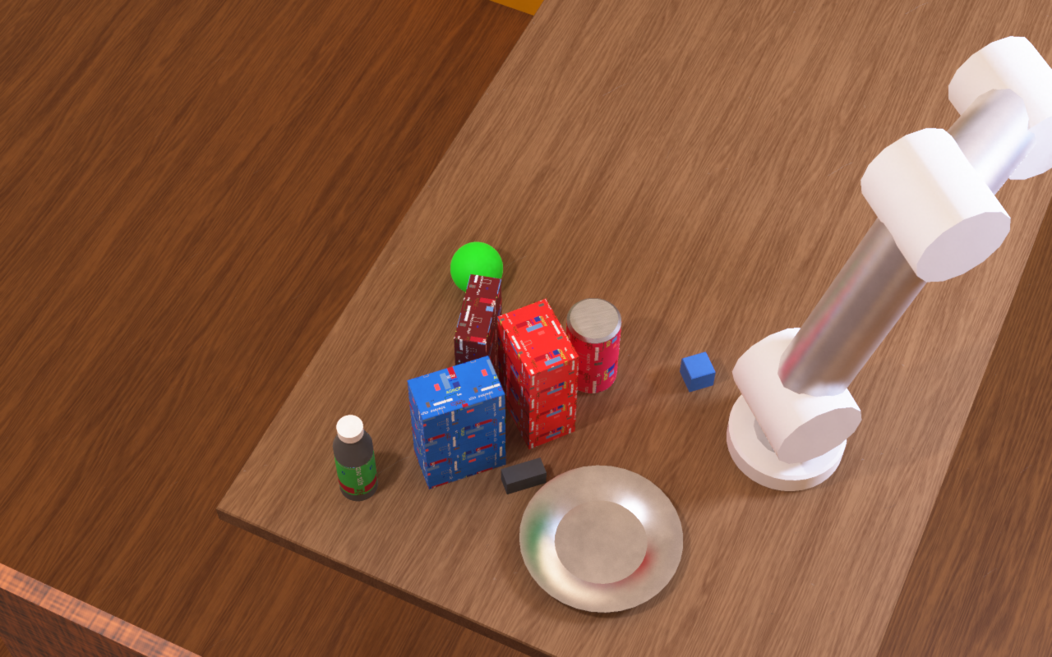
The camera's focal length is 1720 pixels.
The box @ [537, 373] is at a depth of one hundred ninety-six centimetres.
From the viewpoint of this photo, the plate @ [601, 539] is two hundred three centimetres away.
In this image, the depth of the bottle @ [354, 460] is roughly one hundred ninety-eight centimetres.
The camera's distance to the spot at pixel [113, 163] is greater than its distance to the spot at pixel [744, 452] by one hundred forty-six centimetres.
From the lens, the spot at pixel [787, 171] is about two hundred thirty-five centimetres away.
